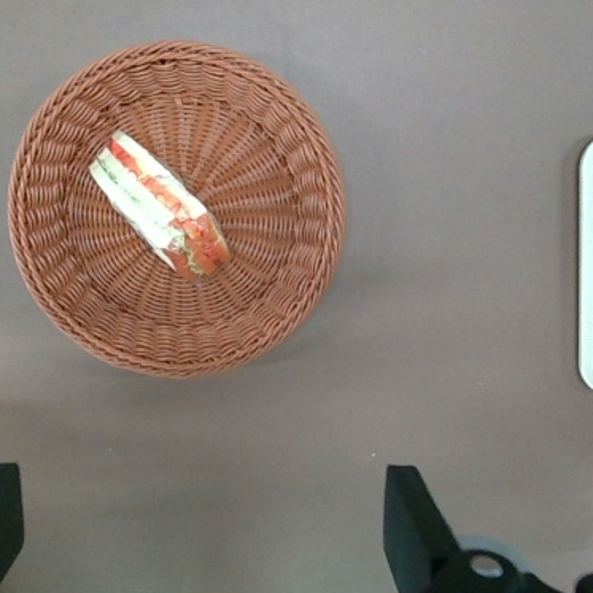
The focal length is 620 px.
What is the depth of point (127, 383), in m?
0.63
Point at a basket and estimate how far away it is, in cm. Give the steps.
Pixel: (212, 113)
Edges: (101, 61), (250, 358)
Size in the image = √((250 − 101)² + (358 − 61)²) = 332 px
Real size ≈ 28.8 cm
Depth = focal length × real size / size in the image = 620 × 28.8 / 332 = 53.8 cm
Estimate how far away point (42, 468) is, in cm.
64.6
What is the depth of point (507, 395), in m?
0.64
